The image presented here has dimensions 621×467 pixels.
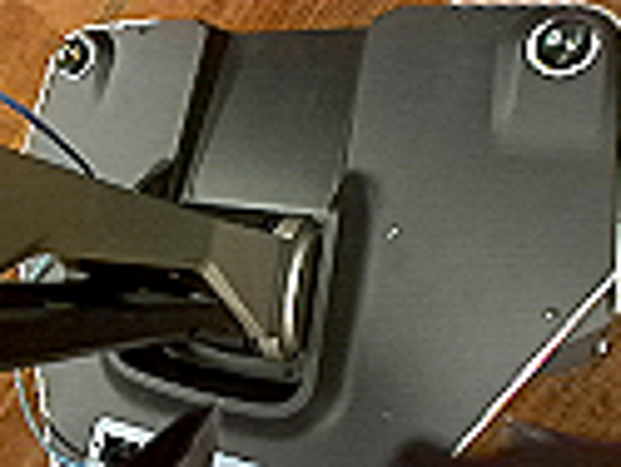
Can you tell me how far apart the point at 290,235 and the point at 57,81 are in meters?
0.417

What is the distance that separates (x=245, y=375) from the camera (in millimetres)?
436

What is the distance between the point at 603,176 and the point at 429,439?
0.255m

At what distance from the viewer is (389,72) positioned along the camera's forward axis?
1.436 ft

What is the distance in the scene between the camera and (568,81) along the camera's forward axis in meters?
0.397

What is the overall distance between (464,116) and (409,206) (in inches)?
3.80

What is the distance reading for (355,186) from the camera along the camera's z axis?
0.416 m

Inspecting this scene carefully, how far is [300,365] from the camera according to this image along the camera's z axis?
41.8 centimetres

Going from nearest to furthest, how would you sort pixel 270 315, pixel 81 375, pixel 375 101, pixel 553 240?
pixel 270 315 → pixel 553 240 → pixel 375 101 → pixel 81 375

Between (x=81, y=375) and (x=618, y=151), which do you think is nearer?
(x=618, y=151)

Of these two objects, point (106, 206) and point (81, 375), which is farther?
point (81, 375)

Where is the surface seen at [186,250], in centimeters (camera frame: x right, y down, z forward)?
(-6.9, 1.0, 24.7)

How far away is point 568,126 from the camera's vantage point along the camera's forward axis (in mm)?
390

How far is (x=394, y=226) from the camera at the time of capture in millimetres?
402

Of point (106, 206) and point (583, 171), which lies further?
point (583, 171)

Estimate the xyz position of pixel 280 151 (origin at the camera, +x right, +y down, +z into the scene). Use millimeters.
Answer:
(-32, -88, 480)

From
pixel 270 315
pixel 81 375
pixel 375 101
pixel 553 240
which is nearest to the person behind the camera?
pixel 270 315

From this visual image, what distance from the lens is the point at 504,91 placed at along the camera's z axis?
1.340 ft

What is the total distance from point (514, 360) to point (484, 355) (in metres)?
0.022

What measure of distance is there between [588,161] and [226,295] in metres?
0.316

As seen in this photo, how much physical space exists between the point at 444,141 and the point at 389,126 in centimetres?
5.1

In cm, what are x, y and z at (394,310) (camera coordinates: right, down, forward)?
(7.2, 6.6, 38.7)

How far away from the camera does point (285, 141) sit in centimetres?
48.2
